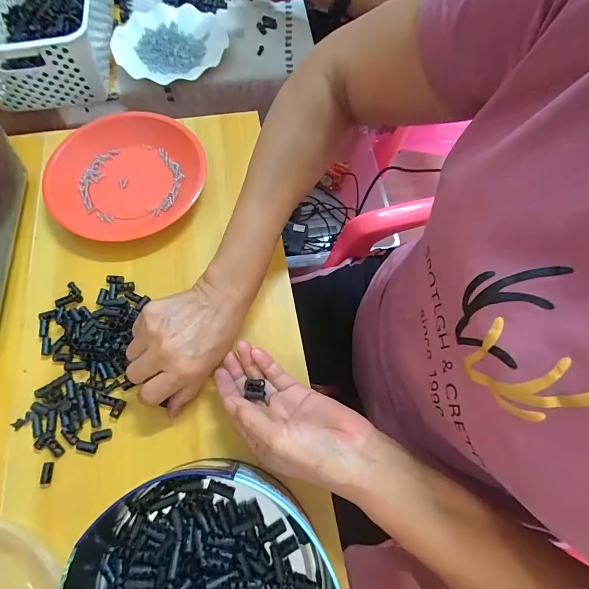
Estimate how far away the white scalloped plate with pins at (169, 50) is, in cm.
57.9
